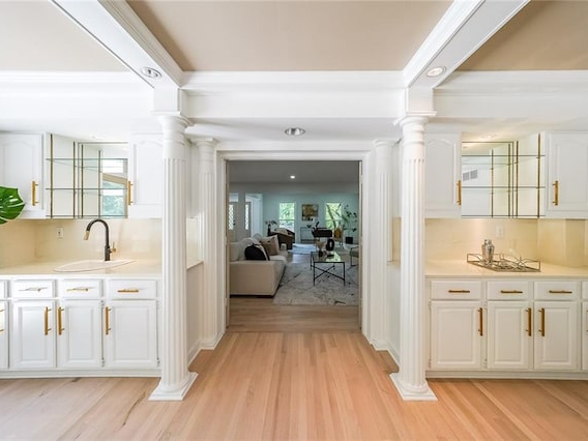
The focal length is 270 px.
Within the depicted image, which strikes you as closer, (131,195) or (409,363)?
(409,363)

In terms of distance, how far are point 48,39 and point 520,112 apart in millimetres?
3382

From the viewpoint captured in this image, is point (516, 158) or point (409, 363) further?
point (516, 158)

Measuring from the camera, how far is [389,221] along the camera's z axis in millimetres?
2844

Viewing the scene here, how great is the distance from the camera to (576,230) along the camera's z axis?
265 centimetres

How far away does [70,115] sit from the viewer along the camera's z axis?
218cm

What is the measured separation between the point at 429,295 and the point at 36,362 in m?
3.39

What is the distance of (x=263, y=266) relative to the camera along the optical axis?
457 centimetres

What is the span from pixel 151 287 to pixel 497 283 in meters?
2.96

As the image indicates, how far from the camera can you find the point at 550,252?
2.79m

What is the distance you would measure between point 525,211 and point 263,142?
9.08 ft

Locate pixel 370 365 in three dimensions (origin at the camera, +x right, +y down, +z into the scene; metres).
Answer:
(0.72, 1.38, 2.51)

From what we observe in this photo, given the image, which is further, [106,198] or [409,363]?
[106,198]

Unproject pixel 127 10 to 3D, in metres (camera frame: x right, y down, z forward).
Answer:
(-0.85, -1.07, 1.36)

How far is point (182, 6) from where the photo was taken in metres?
1.39

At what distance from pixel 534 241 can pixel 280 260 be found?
4.01 m

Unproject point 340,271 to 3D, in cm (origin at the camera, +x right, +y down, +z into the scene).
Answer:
(110, 122, 633)

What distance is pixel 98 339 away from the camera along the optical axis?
2.28 m

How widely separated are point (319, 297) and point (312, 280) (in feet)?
3.65

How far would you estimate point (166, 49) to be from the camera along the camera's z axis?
1.74 m

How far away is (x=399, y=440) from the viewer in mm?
1680
